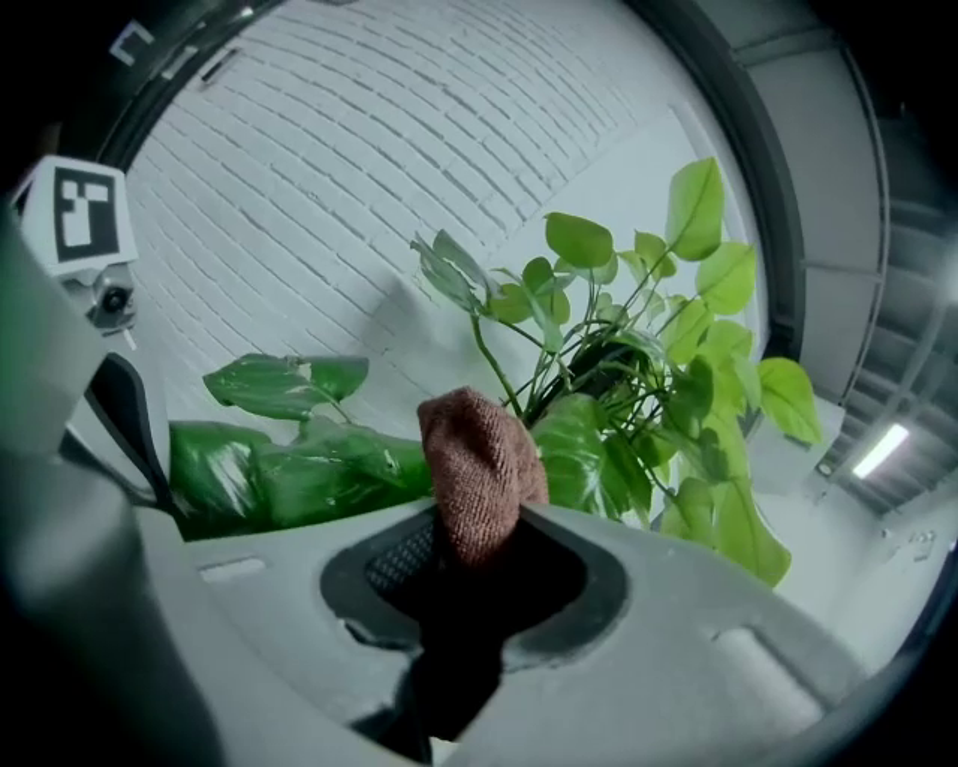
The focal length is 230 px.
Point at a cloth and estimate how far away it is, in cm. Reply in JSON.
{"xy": [481, 468], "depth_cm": 8.6}
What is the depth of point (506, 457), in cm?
8.7
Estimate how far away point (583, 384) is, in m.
0.306
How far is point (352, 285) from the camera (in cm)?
46.8
